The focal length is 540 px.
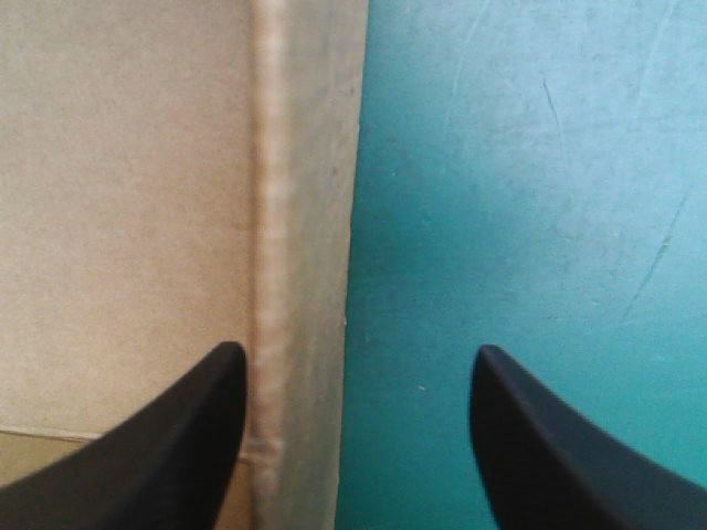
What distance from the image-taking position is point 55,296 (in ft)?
0.577

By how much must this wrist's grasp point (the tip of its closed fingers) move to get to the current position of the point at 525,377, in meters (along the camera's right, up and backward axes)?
(0.031, 0.006, 0.019)

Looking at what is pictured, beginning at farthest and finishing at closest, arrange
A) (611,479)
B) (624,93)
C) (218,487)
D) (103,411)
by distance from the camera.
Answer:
(103,411) → (624,93) → (218,487) → (611,479)

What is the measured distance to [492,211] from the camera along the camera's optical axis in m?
0.158

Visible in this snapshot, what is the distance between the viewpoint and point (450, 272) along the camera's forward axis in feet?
0.542

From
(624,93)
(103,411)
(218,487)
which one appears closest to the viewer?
(218,487)

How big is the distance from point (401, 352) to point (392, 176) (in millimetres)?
57

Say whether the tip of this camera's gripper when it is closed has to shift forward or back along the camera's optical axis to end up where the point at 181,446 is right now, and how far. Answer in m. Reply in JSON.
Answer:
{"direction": "back", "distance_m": 0.043}

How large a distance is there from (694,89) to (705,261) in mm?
48

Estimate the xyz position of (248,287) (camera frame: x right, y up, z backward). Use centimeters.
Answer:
(-3.2, -1.5, -16.9)

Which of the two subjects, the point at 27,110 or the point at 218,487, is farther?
the point at 27,110

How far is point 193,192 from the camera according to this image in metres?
0.162

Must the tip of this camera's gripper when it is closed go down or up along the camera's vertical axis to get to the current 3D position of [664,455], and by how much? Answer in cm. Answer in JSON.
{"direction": "down", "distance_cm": 3.7}

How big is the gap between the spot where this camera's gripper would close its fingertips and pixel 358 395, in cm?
6.2

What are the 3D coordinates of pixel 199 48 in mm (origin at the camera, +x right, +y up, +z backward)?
(-41, 52, -150)

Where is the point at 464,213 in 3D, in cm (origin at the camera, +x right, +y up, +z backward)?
(3.3, 0.7, -15.9)

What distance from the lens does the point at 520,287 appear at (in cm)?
16.4

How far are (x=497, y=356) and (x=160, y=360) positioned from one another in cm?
11.6

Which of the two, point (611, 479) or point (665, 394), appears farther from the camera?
point (665, 394)

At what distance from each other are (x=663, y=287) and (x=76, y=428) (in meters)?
0.195

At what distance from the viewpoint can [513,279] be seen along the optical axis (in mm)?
164

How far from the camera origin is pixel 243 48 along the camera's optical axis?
14.9cm

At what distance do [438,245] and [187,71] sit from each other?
0.285 ft

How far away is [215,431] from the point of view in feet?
0.316

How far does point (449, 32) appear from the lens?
0.145 meters

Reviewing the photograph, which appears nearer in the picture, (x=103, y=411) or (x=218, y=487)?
(x=218, y=487)
